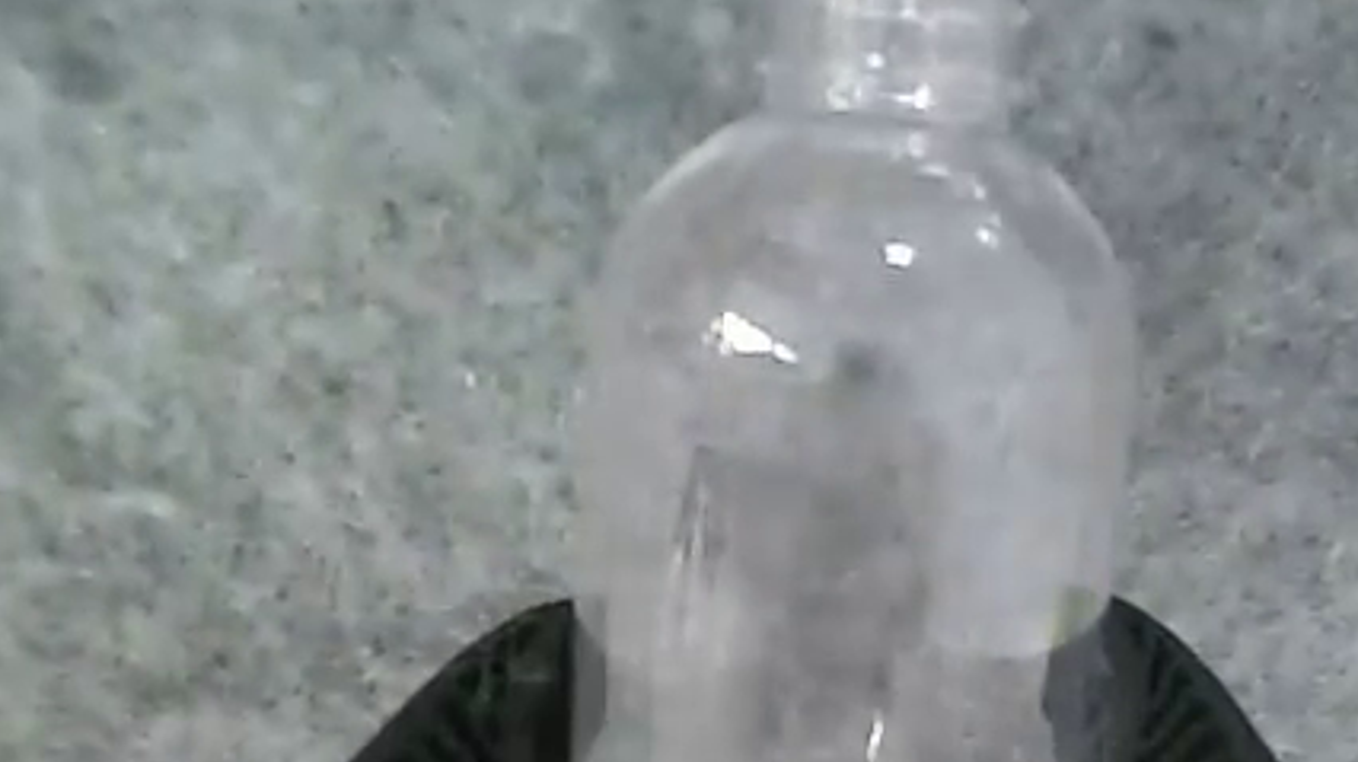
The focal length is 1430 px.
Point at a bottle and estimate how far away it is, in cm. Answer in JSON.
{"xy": [865, 349], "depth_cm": 12.7}
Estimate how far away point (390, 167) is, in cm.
12.7
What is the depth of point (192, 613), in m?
0.14
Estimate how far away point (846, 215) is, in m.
0.12
